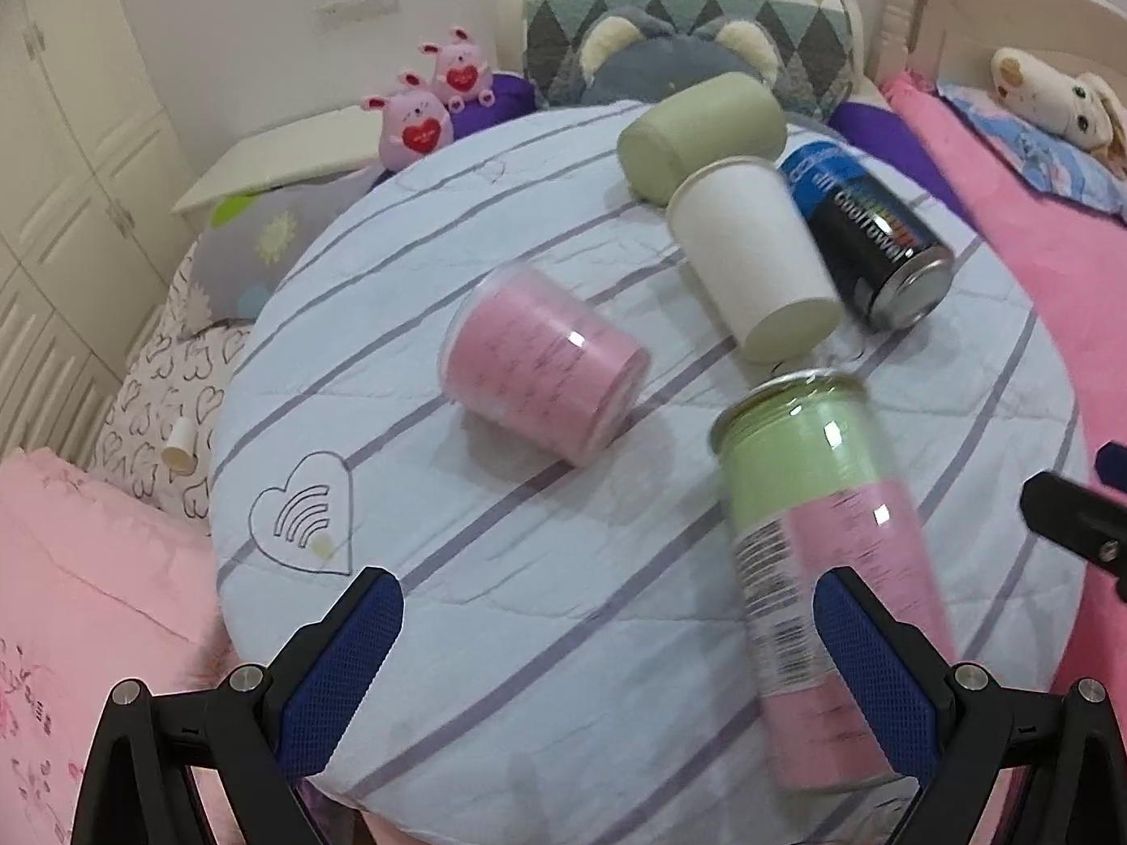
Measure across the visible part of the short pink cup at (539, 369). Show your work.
Real size: about 5.8 cm
Edge pixels: (506, 429), (578, 299)
Apparent size = sqrt((578 - 506)^2 + (429 - 299)^2) = 149 px
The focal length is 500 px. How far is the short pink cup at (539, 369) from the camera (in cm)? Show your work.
Depth = focal length * real size / apparent size = 500 * 5.8 / 149 = 19.5 cm
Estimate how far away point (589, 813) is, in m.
0.139
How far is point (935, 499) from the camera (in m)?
0.192
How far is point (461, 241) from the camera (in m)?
0.299
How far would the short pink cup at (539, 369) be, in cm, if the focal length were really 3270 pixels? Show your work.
Depth = focal length * real size / apparent size = 3270 * 5.8 / 149 = 127.3 cm
